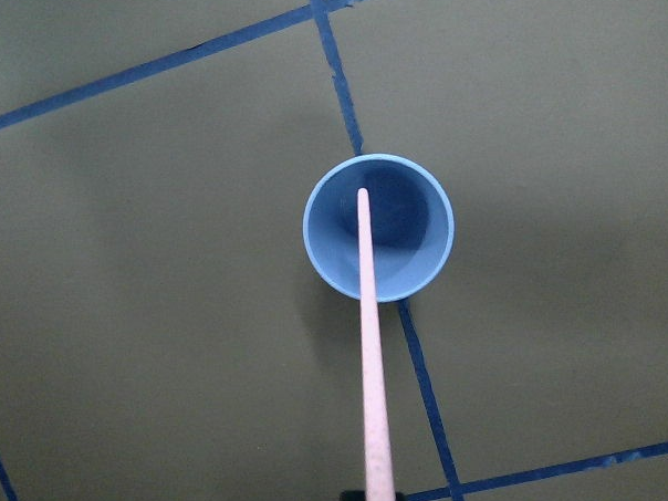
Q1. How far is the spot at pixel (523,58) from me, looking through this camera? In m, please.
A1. 0.357m

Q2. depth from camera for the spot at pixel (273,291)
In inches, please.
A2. 16.1in

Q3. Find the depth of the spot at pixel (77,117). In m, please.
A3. 0.395m

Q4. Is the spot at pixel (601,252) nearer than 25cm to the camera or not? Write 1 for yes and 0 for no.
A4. 0

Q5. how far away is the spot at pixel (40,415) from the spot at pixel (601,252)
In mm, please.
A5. 485mm

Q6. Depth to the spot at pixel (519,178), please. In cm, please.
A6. 37.3cm

